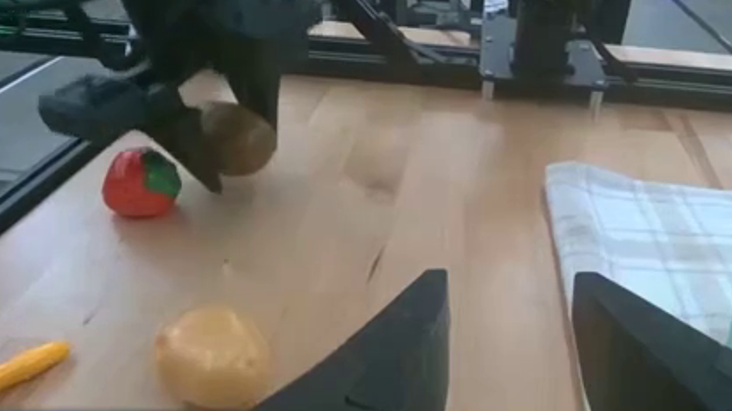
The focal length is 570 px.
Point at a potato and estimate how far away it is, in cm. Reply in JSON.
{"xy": [212, 348], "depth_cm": 24.2}
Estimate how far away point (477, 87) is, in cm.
57.5
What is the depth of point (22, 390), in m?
0.26
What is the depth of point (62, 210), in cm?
36.8
